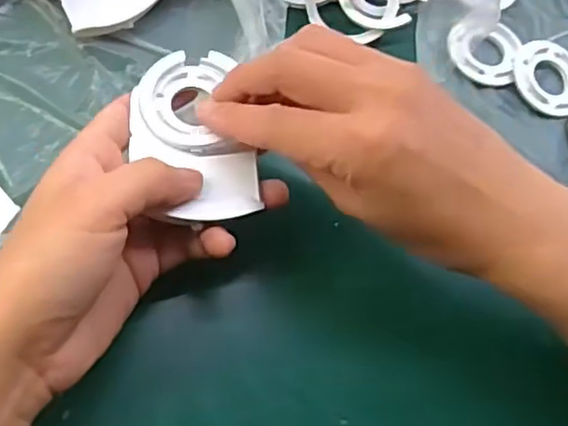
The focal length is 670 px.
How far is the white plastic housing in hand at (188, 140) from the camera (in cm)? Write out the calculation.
Edges: (182, 51), (182, 221)
Physical size ≈ 7.6 cm
Size in the image = 221 - 51 = 170 px
Distance from the camera = focal length · physical size / size in the image = 670 · 7.6 / 170 = 30.0 cm
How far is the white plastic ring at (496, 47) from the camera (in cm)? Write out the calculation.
Edges: (447, 47), (521, 47)
Physical size ≈ 4.2 cm
Size in the image = 521 - 447 = 74 px
Distance from the camera = focal length · physical size / size in the image = 670 · 4.2 / 74 = 38.0 cm
